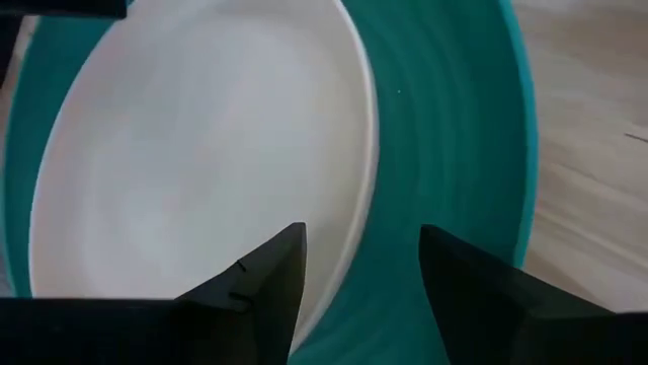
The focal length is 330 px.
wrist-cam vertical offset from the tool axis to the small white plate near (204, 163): Up: 1.0 cm
